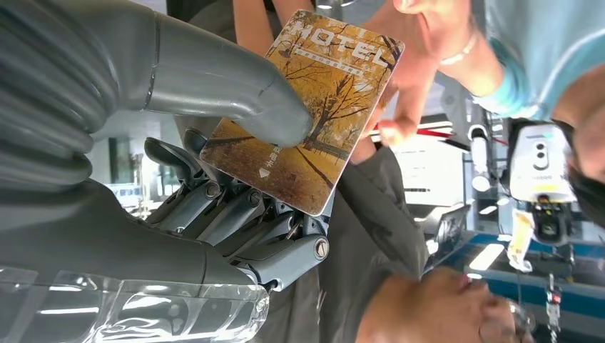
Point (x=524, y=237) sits 4 feet from the camera.
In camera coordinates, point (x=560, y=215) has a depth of 4 feet.
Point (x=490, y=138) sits 5 feet from the camera.
